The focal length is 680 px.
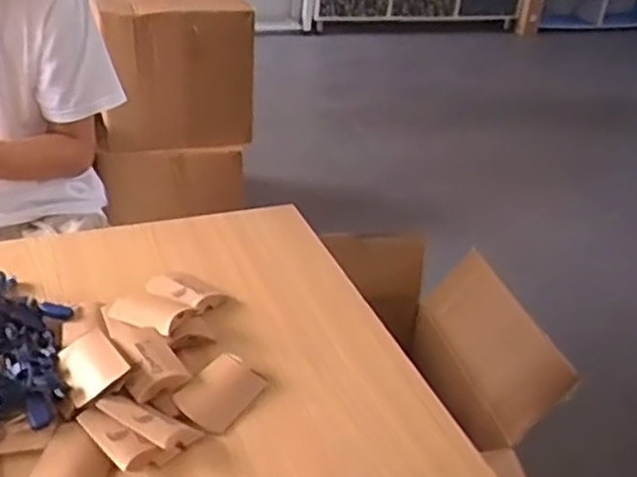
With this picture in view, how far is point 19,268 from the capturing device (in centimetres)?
82.3

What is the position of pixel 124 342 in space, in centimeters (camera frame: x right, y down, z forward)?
(-19.5, 10.5, 69.0)

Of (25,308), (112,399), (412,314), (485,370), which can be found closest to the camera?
(112,399)

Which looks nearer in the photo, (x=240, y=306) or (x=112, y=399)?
(x=112, y=399)

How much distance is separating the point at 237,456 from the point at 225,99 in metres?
1.426

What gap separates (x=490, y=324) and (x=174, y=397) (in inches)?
28.79

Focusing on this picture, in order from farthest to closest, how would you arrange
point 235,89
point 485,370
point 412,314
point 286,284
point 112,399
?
point 235,89
point 412,314
point 485,370
point 286,284
point 112,399

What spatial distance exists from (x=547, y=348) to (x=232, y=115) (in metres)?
1.137

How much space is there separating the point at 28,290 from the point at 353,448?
41.6cm

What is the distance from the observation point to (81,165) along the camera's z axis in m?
1.213

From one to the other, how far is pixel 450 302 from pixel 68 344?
2.744 feet

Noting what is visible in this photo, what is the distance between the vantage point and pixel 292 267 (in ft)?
2.804

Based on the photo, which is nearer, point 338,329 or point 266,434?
point 266,434

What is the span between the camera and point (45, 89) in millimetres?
1120

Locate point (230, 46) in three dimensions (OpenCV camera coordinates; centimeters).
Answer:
(-23.6, -51.8, 184.5)

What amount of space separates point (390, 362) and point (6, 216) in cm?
79.7

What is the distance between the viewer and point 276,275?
845mm

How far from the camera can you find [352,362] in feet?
2.398

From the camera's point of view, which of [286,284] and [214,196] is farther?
[214,196]

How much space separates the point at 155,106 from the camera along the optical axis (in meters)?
1.861

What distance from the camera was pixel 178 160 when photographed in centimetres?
192.4

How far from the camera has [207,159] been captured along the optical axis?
193.4cm

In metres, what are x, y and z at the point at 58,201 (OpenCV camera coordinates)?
(-0.474, -0.068, 1.248)
